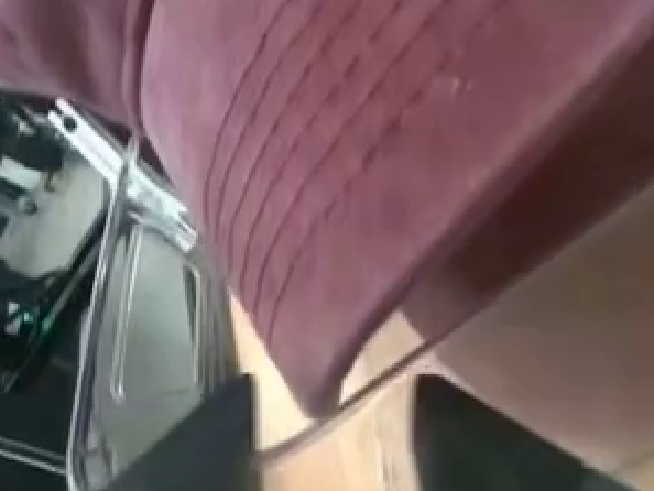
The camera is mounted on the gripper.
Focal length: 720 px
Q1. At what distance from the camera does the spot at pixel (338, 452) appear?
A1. approx. 27.2 centimeters

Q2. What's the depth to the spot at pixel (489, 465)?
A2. approx. 7.9 centimeters

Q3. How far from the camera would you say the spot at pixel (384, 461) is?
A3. approx. 25.0 centimeters

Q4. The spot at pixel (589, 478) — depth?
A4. approx. 6.9 centimeters

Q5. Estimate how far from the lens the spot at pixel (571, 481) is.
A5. approx. 6.9 centimeters

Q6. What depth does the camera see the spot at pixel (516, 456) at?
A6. approx. 7.6 centimeters

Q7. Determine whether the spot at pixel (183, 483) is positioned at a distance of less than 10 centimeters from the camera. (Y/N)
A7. Y

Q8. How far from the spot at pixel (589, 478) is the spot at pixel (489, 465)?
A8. approx. 1.3 centimeters

